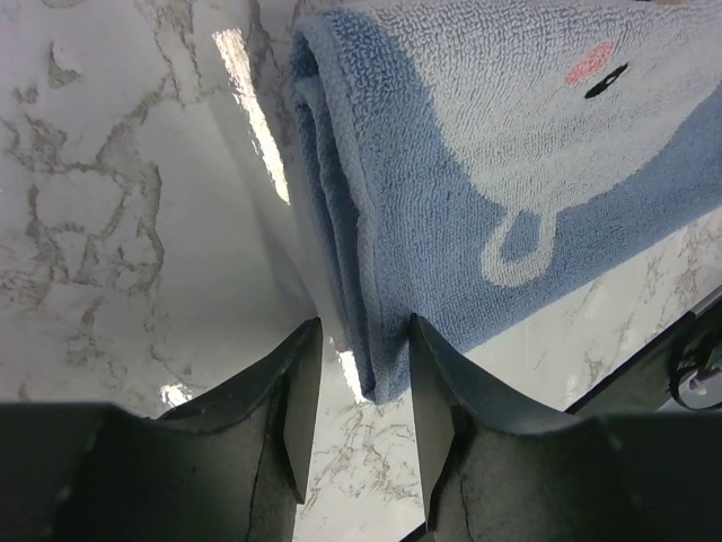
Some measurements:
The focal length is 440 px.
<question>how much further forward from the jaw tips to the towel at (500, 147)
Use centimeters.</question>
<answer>3.6</answer>
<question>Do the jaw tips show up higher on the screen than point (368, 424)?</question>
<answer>yes</answer>
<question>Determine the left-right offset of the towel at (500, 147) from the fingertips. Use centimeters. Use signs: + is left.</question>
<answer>-4.3</answer>
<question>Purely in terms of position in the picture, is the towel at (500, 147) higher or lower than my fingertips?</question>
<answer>higher</answer>
